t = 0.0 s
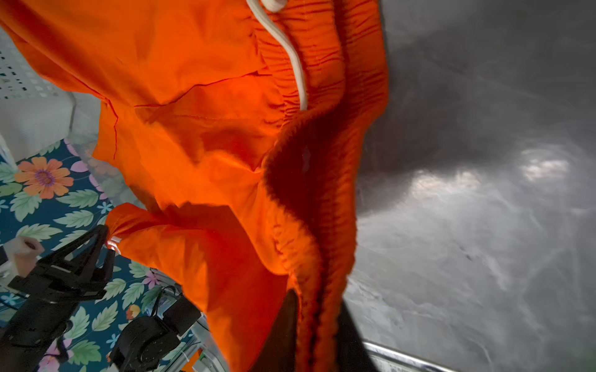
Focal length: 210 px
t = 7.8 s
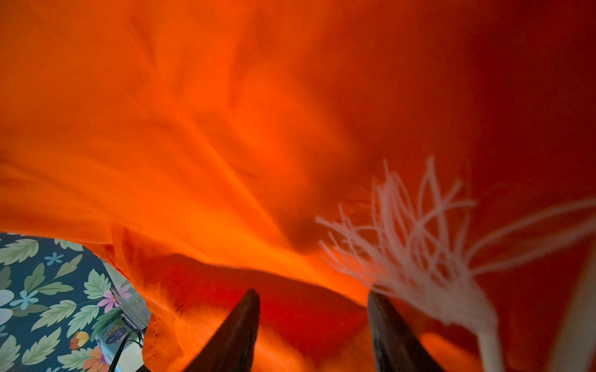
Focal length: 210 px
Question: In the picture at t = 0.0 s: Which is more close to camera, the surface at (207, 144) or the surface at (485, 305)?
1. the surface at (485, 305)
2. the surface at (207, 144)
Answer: 1

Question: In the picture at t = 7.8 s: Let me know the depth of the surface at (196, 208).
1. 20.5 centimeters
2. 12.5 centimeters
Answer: 2

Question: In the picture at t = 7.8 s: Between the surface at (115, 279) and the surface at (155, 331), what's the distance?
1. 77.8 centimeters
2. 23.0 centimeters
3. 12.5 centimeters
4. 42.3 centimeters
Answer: 2

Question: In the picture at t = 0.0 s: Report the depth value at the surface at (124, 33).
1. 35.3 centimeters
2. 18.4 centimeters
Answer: 2

